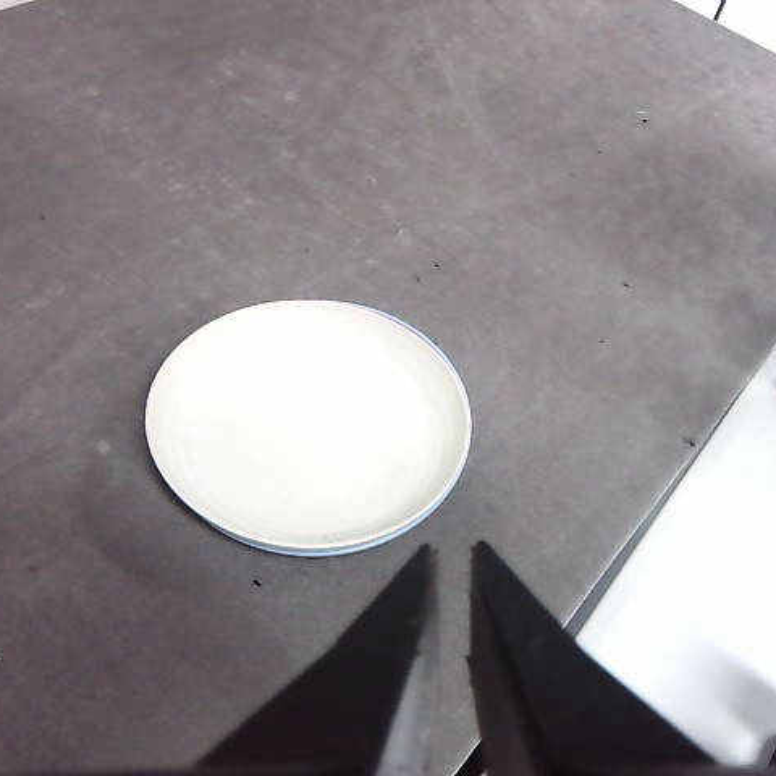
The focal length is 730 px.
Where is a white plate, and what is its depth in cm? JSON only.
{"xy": [307, 424], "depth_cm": 50.0}
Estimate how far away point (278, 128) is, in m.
0.690
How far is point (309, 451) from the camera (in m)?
0.487
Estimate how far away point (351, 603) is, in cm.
43.3
